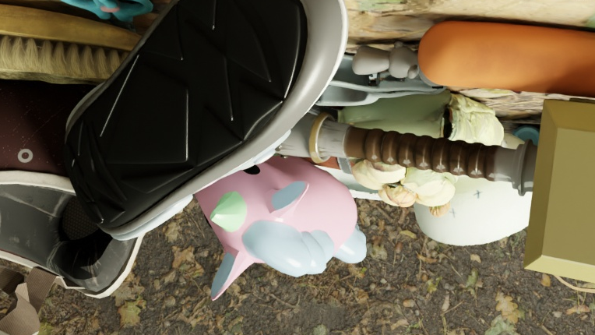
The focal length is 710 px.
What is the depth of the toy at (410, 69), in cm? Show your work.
Edge pixels: (352, 67), (477, 87)
Real size ≈ 8.6 cm
Size in pixels = √((477 − 352)² + (87 − 67)²) = 127 px
Distance from the camera = focal length × real size ÷ size in pixels = 710 × 8.6 ÷ 127 = 48.1 cm
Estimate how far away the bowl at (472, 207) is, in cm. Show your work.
Edge pixels: (413, 206), (528, 221)
Real size ≈ 12.7 cm
Size in pixels = √((528 − 413)² + (221 − 206)²) = 116 px
Distance from the camera = focal length × real size ÷ size in pixels = 710 × 12.7 ÷ 116 = 77.7 cm
